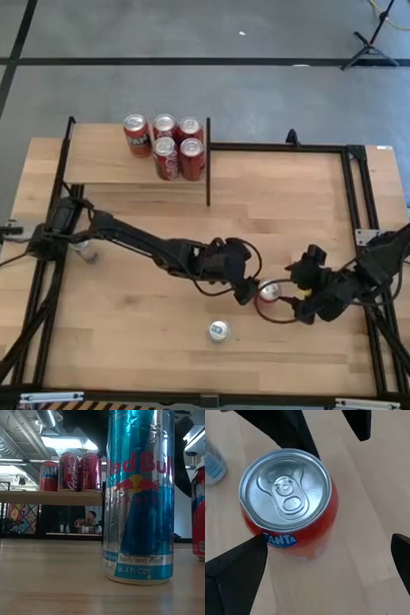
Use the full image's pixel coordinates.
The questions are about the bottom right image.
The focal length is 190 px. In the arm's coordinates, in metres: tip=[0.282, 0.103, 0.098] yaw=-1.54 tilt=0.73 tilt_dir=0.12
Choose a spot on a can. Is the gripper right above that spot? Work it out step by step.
Can: pixel (287, 502)
Spot straight below the gripper: (330, 562)
Offset right in the picture ≈ -0.025 m
Offset up in the picture ≈ 0.023 m
Picture right, in the arm's axes = (cos(yaw), sin(yaw)) = (cos(-1.54), sin(-1.54)) = (0.031, -1.000)
Picture up, in the arm's axes = (-sin(yaw), cos(yaw)) = (1.000, 0.031)
Move = offset right · picture right + offset up · picture up = -0.025 · (0.031, -1.000) + 0.023 · (1.000, 0.031) = (0.022, 0.026) m
Goal = tip + move = (0.282, 0.103) + (0.022, 0.026) = (0.304, 0.129) m
Distance to move = √(0.022² + 0.026²) = 0.034 m
Lined up (within 0.02 m)? 0.034 ≥ 0.02, so no
